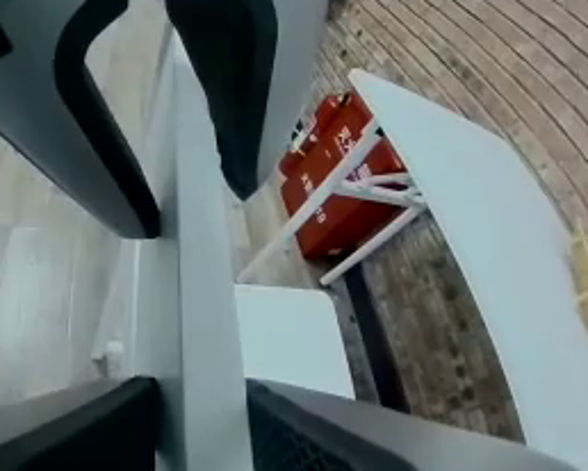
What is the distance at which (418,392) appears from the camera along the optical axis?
106.4 centimetres

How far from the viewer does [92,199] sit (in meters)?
0.102

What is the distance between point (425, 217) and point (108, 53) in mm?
1585

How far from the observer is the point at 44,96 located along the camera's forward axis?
69 mm

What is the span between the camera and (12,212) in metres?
0.775

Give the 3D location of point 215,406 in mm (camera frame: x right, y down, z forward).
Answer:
(-19, 47, 88)

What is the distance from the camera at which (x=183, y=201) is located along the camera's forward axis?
11.0 cm

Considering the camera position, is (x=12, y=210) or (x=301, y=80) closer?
(x=301, y=80)

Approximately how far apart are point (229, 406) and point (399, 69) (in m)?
1.325

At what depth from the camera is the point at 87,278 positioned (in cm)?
81.8

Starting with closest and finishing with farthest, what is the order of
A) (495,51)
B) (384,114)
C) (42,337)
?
(384,114) → (42,337) → (495,51)

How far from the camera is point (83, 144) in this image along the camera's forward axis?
0.086 meters

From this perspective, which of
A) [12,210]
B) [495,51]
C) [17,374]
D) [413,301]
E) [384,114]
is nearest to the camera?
[384,114]

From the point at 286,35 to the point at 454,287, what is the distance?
41.53 inches

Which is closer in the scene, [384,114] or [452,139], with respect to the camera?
[384,114]

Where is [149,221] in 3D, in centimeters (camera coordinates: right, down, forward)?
(-5.4, -0.5, 12.2)

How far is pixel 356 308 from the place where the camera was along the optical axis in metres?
1.271

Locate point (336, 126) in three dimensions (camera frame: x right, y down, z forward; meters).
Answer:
(0.155, -0.376, 1.204)

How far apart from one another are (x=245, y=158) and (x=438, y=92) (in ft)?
3.711

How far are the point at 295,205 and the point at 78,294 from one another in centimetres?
85.0

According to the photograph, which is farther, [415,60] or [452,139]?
[415,60]

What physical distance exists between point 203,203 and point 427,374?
112.4 cm

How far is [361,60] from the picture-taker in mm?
1345
